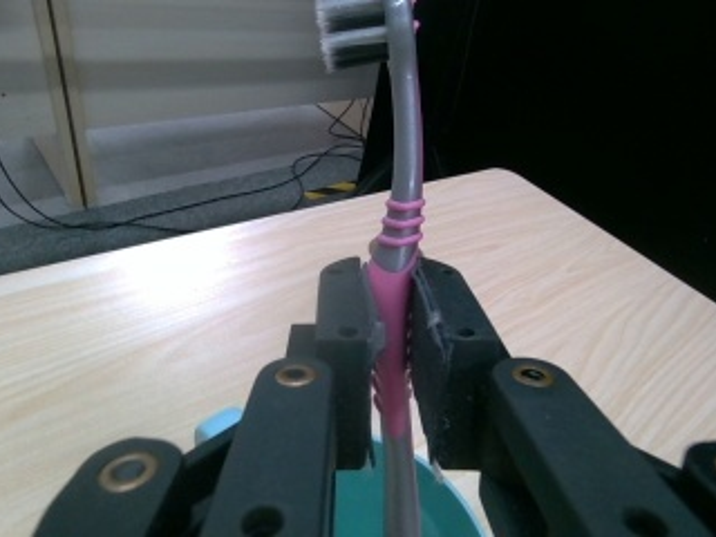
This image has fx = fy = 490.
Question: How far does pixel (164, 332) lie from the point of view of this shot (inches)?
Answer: Approximately 12.0 in.

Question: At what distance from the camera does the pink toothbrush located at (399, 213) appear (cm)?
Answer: Approximately 9.7 cm.

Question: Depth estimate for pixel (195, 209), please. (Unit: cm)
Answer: Approximately 159.4 cm.

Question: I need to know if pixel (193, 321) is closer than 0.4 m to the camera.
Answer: Yes.

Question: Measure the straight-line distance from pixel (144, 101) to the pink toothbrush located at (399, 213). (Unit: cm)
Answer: Approximately 146.2 cm.

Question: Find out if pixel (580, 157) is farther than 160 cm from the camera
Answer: No.

